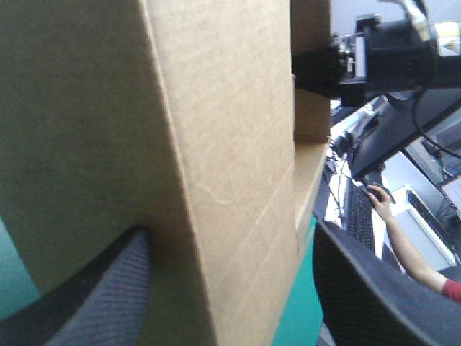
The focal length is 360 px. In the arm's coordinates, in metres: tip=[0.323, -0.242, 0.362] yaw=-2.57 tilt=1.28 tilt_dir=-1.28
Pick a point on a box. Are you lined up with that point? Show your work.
Box: pixel (148, 109)
Going straight down, the gripper lands at: (212, 261)
Offset right in the image ≈ -0.048 m
Offset up in the image ≈ 0.014 m
Image right, in the arm's axes = (cos(yaw), sin(yaw)) = (cos(-2.57), sin(-2.57)) = (-0.841, -0.541)
Image up, in the arm's axes = (-sin(yaw), cos(yaw)) = (0.541, -0.841)
Move = offset right · image right + offset up · image up = -0.048 · (-0.841, -0.541) + 0.014 · (0.541, -0.841) = (0.048, 0.014) m
Goal = tip + move = (0.323, -0.242) + (0.048, 0.014) = (0.371, -0.228) m
Distance to move = √(0.048² + 0.014²) = 0.050 m
Lined up (within 0.02 m)? 0.050 ≥ 0.02, so no
